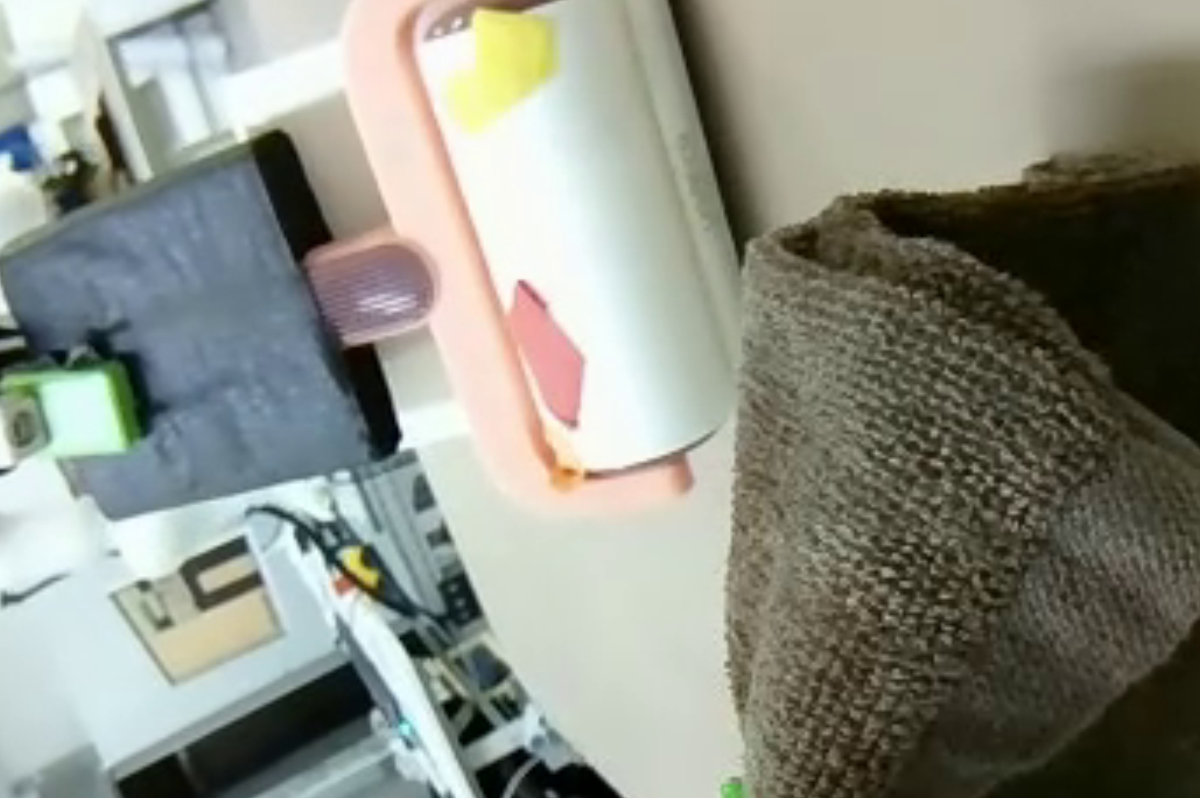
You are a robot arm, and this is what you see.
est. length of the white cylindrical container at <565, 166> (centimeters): 10.5
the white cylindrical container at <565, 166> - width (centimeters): 4.4
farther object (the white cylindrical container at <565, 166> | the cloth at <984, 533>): white cylindrical container
